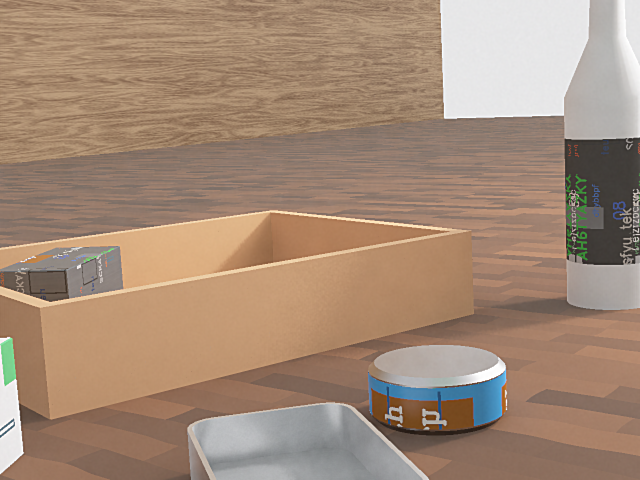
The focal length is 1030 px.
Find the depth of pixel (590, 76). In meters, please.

0.889 m

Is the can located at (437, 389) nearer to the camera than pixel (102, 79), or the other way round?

The can located at (437, 389)

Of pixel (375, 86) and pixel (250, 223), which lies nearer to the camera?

Pixel (250, 223)

